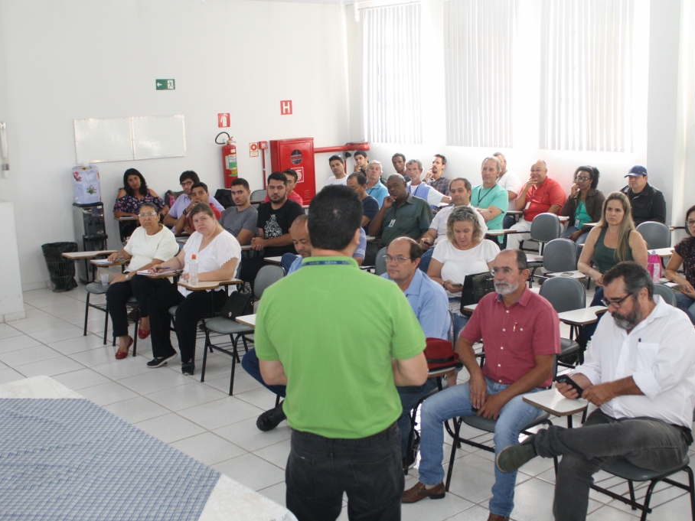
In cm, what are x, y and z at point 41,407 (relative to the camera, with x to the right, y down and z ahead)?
(-113, 54, 263)

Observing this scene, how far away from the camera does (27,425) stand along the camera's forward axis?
2.46 meters

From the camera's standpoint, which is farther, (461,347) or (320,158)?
(320,158)

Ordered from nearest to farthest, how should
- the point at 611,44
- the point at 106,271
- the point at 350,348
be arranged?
the point at 350,348 → the point at 106,271 → the point at 611,44

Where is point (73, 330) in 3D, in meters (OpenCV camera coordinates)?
(-2.75, 0.70, 7.19)

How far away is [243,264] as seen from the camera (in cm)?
695

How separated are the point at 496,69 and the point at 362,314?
919 centimetres

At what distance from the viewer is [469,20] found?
10.7 m

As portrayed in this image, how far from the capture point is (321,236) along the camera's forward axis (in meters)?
2.11

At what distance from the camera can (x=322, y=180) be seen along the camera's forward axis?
12.7 meters

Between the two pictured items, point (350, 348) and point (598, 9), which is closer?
point (350, 348)

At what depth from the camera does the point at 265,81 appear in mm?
11614

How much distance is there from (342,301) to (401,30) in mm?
10721

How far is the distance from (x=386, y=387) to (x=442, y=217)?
5.15 meters

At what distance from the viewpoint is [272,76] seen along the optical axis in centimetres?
1169

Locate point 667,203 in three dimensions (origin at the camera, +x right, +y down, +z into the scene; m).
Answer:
(3.73, -0.67, 8.28)

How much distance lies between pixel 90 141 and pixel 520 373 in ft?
25.6

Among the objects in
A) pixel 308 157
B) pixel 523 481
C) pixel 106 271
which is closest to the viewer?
pixel 523 481

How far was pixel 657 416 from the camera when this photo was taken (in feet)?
10.3

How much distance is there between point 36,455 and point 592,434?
7.15 ft

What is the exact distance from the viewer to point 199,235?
239 inches

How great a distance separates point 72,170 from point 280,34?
4232 millimetres

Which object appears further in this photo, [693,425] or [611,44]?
[611,44]
